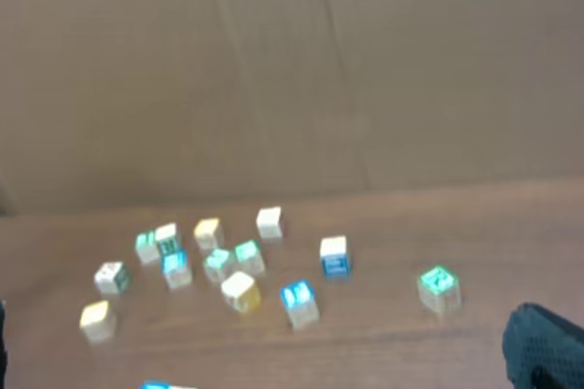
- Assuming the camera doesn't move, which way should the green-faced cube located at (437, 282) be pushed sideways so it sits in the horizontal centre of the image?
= left
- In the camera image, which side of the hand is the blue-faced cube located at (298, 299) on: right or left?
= right
